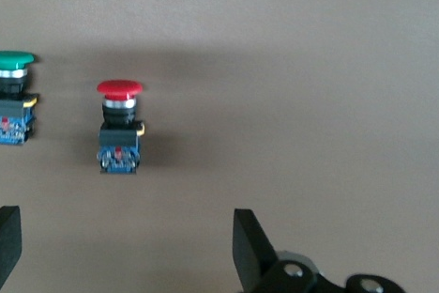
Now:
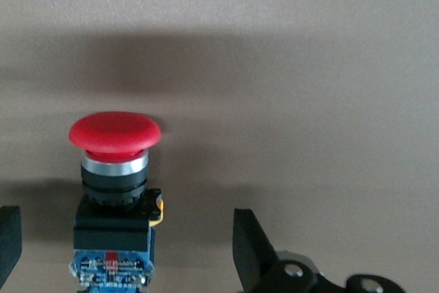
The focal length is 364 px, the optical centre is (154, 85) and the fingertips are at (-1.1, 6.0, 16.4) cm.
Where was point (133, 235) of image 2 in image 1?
[129, 138]
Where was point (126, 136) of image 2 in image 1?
[124, 87]
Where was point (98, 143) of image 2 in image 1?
[111, 91]
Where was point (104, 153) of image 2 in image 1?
[114, 95]
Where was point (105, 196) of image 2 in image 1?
[115, 119]
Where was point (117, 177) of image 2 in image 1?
[120, 109]
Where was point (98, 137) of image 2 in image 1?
[111, 88]
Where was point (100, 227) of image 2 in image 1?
[112, 135]
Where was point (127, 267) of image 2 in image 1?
[125, 155]
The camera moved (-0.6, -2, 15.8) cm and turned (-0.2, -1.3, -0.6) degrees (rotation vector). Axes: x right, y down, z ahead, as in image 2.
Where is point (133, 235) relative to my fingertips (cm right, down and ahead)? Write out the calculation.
In image 1: (129, 138)
Lens distortion: small
Without the rotation = (129, 138) rotated by (0.2, 1.3, 0.6) degrees = (137, 136)
Disparity in y = 136 - 235 = -99 px
Pixels from centre = 136 - 85 = 51 px
Depth = (focal length * move down - pixels from centre * move ahead) / disparity = (364 * (-2) - 51 * 15.8) / (-99) = (-728 - 805.8) / (-99) = -1533.8 / (-99) = 15.5 cm
Right of the camera = (x - centre x) * depth / focal length = (133 - 154) * 15.5 / 364 = -0.9 cm
Down from the camera = (y - centre y) * depth / focal length = (235 - 85) * 15.5 / 364 = 6.4 cm
From the fingertips = (right, down, depth) - fingertips = (-0.9, 6.4, 15.5) - (-1.1, 6.0, 16.4) = (0.2, 0.4, -0.9) cm
Between the fingers? yes
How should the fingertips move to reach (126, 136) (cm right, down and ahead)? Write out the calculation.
In image 1: (124, 87)
Lens distortion: small
Without the rotation = (124, 87) rotated by (0.2, 1.3, 0.6) degrees = (132, 85)
Disparity in y = 85 - 136 = -51 px
Pixels from centre = 85 - 85 = 0 px
Depth = (focal length * move down - pixels from centre * move ahead) / disparity = (364 * (-2) - 0 * 15.8) / (-51) = (-728 - 0) / (-51) = -728 / (-51) = 14.3 cm
Right of the camera = (x - centre x) * depth / focal length = (126 - 154) * 14.3 / 364 = -1.1 cm
Down from the camera = (y - centre y) * depth / focal length = (136 - 85) * 14.3 / 364 = 2.0 cm
From the fingertips = (right, down, depth) - fingertips = (-1.1, 2.0, 14.3) - (-1.1, 6.0, 16.4) = (0.0, -4.0, -2.1) cm
Between the fingers? no
